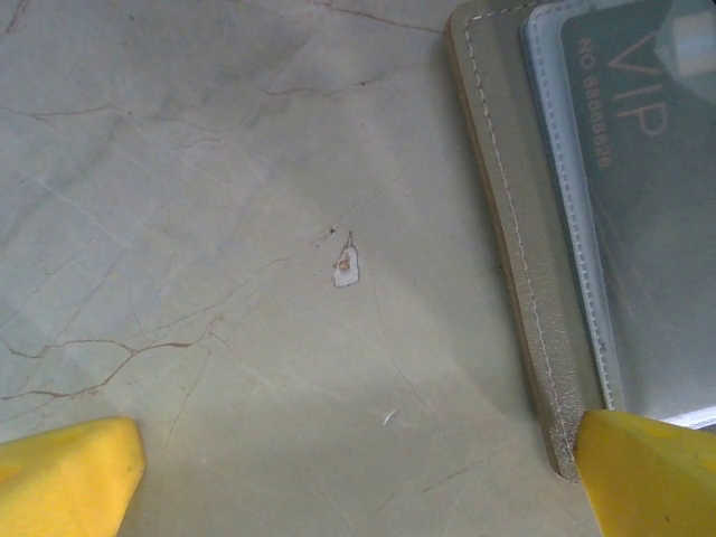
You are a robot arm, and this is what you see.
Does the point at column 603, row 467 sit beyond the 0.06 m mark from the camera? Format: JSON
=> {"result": true}
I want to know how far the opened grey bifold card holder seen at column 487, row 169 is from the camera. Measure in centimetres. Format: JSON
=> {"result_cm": 9.0}
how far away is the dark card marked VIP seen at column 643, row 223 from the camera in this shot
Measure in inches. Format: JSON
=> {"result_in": 3.5}
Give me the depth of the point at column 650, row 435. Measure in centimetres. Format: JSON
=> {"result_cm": 7.6}
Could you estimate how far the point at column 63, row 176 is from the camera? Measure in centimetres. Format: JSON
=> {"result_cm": 8.7}
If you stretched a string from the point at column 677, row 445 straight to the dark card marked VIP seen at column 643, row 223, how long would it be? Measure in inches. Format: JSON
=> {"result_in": 1.7}
